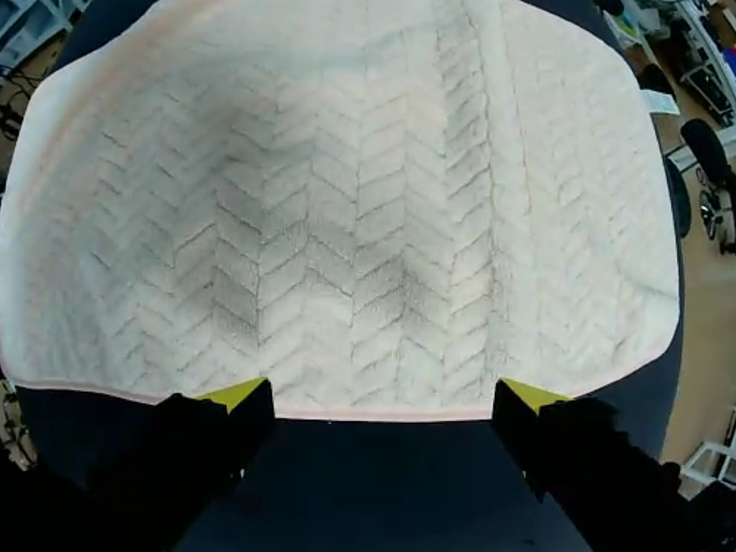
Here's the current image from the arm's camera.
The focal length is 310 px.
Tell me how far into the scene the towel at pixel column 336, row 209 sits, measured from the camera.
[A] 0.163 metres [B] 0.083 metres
[A]
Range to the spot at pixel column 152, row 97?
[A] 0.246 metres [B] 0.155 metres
[B]
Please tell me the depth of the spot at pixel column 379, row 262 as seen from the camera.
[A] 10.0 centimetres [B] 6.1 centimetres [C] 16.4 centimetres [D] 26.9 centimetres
[C]
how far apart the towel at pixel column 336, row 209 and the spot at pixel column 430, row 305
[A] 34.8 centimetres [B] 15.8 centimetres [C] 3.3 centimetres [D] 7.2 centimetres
[D]
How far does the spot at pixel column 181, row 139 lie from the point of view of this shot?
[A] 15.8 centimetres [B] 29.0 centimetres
[A]
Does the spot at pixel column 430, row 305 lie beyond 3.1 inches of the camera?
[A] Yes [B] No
[A]
